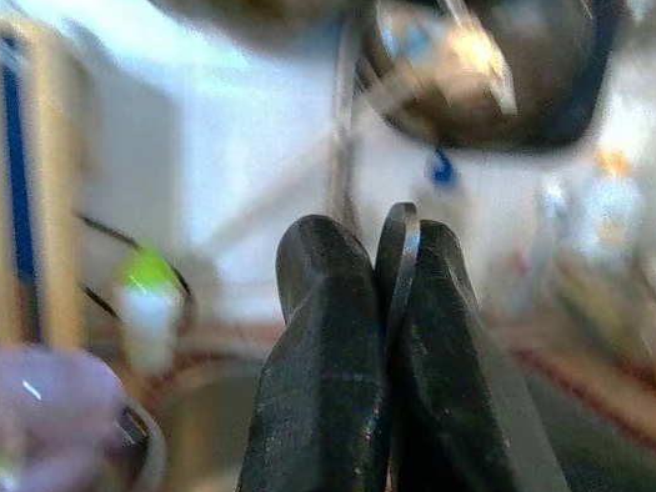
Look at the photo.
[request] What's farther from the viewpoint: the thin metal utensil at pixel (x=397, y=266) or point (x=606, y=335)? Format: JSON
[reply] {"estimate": "point (x=606, y=335)"}
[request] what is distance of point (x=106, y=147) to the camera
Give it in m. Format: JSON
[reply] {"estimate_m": 0.499}
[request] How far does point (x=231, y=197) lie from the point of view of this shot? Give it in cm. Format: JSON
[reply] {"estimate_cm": 55.5}
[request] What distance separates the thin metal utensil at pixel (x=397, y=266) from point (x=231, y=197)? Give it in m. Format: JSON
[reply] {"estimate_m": 0.498}
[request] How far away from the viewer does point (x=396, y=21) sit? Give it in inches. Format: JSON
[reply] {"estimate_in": 20.0}
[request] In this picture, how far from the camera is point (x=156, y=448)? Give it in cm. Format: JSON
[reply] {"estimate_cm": 32.6}
